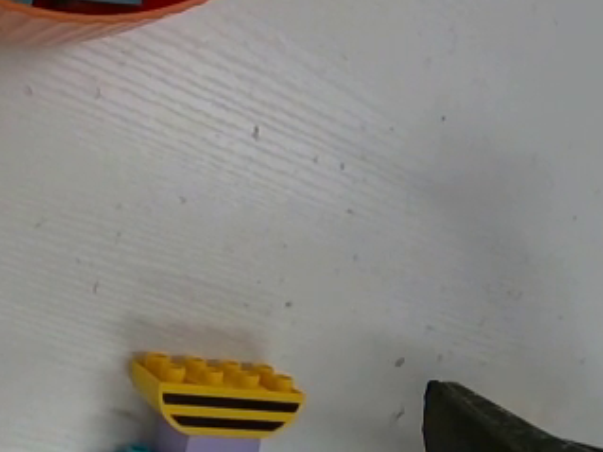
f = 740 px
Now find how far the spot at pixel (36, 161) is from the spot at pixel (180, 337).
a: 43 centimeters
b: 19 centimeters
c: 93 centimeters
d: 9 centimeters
d: 9 centimeters

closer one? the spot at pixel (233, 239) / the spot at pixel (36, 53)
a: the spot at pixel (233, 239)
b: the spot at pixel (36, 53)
b: the spot at pixel (36, 53)

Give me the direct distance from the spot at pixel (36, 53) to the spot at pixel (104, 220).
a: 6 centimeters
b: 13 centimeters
a: 6 centimeters

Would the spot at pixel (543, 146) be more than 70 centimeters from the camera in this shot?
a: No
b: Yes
a: No

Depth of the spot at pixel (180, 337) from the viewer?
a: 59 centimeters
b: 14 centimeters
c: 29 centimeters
c: 29 centimeters

